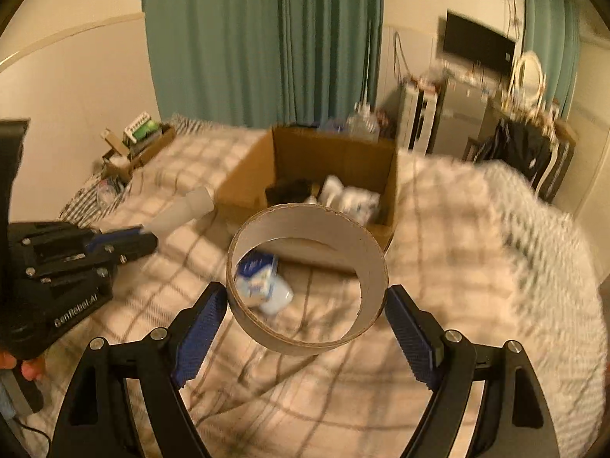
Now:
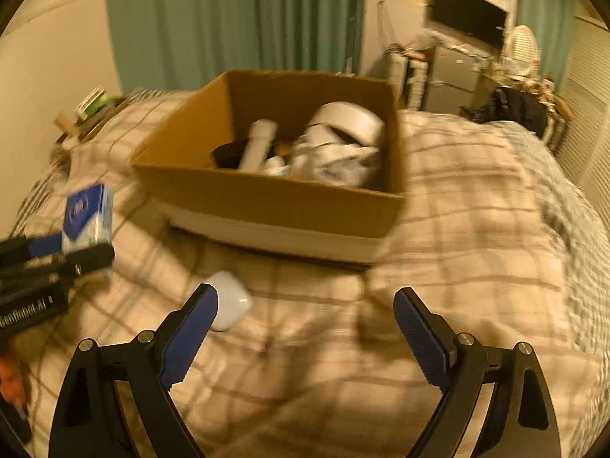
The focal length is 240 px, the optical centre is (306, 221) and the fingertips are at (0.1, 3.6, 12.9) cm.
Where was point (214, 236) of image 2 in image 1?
[269, 250]
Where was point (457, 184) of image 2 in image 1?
[440, 219]
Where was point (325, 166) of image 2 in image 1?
[344, 206]
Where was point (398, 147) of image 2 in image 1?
[393, 198]
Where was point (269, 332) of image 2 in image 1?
[304, 316]
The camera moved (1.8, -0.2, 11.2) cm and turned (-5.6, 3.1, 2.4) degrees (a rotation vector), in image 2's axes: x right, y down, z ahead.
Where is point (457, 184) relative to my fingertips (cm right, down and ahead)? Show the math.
In image 1: (440, 219)
Lens distortion: too large to triangulate
Depth by eye ≈ 23.0 cm
Right of the camera ≈ 17.0 cm
Down from the camera ≈ -4.1 cm
From the fingertips = (right, down, depth) − fingertips = (17.0, -4.1, 23.0) − (0.1, 3.6, 12.9) = (16.9, -7.7, 10.1) cm
Between the fingers? no
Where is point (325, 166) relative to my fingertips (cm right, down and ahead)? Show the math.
In image 1: (344, 206)
Lens distortion: too large to triangulate
Depth by eye ≈ 18.4 cm
Right of the camera = (x − centre x) × depth ÷ focal length = (325 − 306) × 18.4 ÷ 240 = 1.5 cm
Down from the camera = (y − centre y) × depth ÷ focal length = (166 − 221) × 18.4 ÷ 240 = -4.2 cm
From the fingertips = (right, down, depth) − fingertips = (1.5, -4.2, 18.4) − (0.1, 3.6, 12.9) = (1.4, -7.8, 5.5) cm
Between the fingers? no
